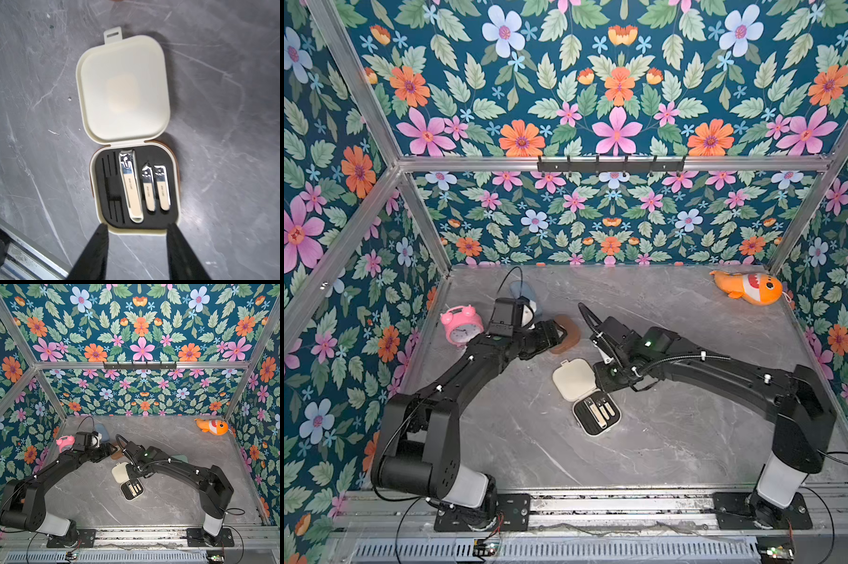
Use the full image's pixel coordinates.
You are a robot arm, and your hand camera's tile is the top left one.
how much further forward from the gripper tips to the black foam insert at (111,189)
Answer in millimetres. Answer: About 104mm.
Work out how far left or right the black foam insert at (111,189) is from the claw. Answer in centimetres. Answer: Left 2.2cm.
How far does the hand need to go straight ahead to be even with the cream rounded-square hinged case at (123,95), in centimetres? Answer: About 14.5cm.
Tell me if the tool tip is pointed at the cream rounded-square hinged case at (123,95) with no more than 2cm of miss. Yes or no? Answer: No.
